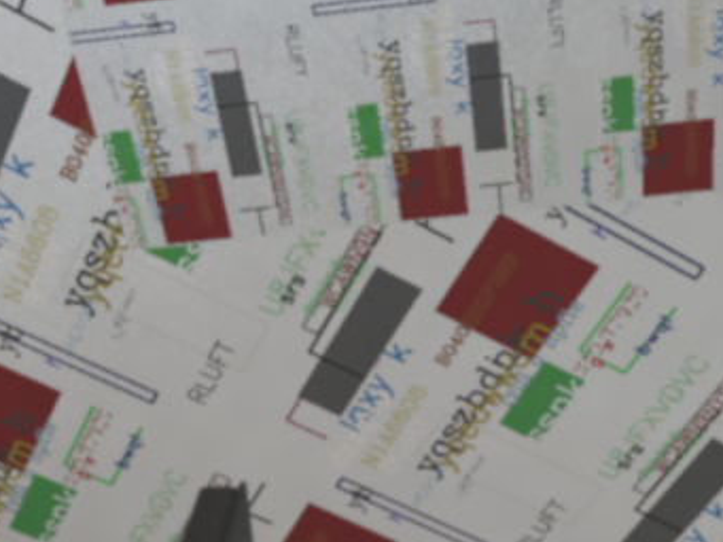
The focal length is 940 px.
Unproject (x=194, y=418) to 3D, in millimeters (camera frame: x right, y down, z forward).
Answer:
(-85, 75, 489)

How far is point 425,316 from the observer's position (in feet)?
1.484

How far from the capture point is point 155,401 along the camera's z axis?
48.6cm

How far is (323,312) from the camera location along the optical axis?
17.94 inches

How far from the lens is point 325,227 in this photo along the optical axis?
0.435 metres

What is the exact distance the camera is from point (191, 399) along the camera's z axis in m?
0.484

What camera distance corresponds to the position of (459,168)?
41.7 cm

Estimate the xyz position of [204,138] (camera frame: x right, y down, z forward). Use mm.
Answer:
(-69, -58, 421)

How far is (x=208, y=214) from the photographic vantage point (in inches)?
17.22

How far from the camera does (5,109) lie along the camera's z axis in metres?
0.423

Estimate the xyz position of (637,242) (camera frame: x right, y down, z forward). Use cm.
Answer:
(12.6, -1.3, 42.6)

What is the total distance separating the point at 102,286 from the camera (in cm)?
45.9
